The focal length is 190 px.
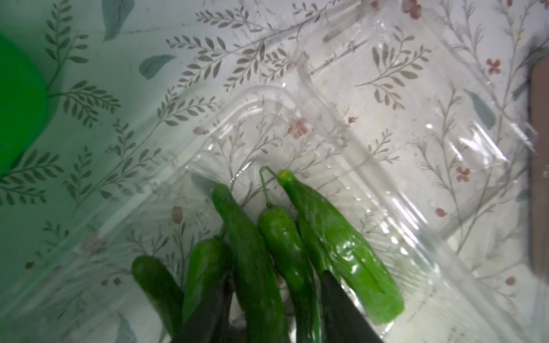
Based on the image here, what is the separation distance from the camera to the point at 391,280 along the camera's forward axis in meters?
0.104

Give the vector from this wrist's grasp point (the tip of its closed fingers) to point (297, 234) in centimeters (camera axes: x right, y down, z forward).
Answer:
(1.3, -1.7, 1.4)

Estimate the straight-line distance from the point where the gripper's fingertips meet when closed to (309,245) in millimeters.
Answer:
25

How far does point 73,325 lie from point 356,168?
0.189 m

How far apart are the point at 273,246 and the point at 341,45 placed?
0.449 feet

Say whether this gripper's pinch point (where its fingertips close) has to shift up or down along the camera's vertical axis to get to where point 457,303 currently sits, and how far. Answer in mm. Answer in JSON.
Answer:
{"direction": "down", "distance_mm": 36}

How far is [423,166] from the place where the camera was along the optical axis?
138 mm

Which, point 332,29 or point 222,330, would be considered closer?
point 222,330

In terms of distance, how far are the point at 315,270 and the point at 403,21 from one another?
0.179m

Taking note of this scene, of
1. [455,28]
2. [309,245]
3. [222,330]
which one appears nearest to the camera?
[222,330]

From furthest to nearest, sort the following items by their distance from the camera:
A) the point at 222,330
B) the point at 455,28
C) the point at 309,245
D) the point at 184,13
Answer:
the point at 455,28, the point at 184,13, the point at 309,245, the point at 222,330

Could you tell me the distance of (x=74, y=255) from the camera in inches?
4.27

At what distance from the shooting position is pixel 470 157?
0.471ft

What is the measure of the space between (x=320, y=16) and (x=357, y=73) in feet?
0.152

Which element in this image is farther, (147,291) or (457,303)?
(457,303)

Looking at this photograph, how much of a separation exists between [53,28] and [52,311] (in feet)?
0.505

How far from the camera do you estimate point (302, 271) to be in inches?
4.06

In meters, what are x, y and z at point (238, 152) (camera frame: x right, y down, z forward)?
(-0.023, -0.011, 0.124)

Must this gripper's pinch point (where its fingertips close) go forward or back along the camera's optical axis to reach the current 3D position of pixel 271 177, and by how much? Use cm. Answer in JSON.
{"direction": "forward", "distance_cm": 3.0}

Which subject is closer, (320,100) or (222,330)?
(222,330)

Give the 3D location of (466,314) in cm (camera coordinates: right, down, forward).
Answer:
(13.4, 9.4, 13.4)

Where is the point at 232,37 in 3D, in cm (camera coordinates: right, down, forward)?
(-2.8, -8.4, 12.9)

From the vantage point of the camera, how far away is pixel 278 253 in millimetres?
105

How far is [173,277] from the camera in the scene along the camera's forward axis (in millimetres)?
114

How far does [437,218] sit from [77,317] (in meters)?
0.233

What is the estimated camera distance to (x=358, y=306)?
0.108 m

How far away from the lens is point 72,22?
0.118m
